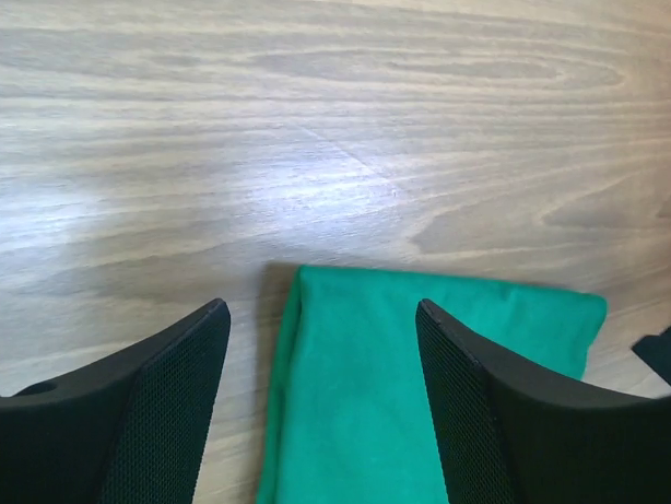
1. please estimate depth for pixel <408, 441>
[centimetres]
Pixel <408, 441> appears at a camera distance of 25.7 centimetres.
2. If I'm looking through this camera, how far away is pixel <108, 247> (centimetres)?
The range from the camera to pixel <108, 247> is 18.2 centimetres.
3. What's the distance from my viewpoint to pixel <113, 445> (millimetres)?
From the viewpoint of this photo, pixel <113, 445> is 72 millimetres away.
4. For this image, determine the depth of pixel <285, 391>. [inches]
Pixel <285, 391> is at a depth of 8.3 inches.
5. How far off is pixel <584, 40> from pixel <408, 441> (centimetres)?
The real-world distance between pixel <408, 441> and pixel <584, 40> is approximately 28.9 centimetres.
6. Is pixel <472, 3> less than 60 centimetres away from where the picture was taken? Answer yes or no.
Yes
